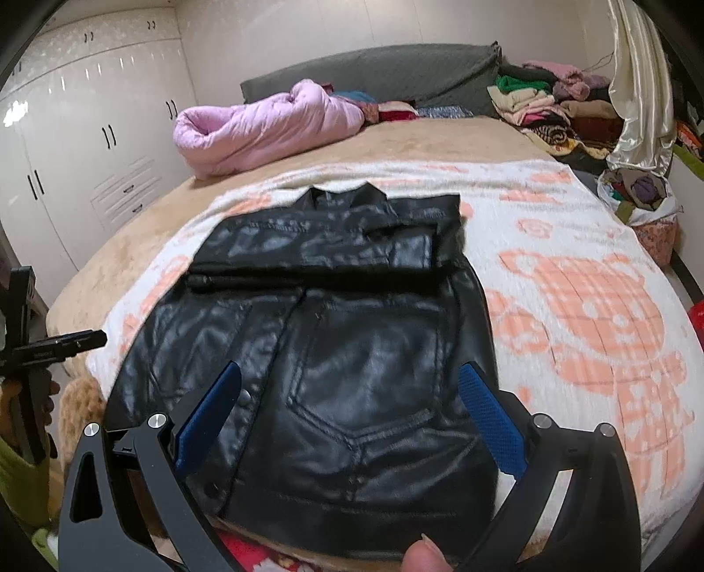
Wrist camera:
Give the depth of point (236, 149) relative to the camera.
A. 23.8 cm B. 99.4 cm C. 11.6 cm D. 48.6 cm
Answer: B
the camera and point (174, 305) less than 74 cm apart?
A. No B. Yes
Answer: B
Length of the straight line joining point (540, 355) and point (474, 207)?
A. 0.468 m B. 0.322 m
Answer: B
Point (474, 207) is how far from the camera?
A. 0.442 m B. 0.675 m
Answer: A
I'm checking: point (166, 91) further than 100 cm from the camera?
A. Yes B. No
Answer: A
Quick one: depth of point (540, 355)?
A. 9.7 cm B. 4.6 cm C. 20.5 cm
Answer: C
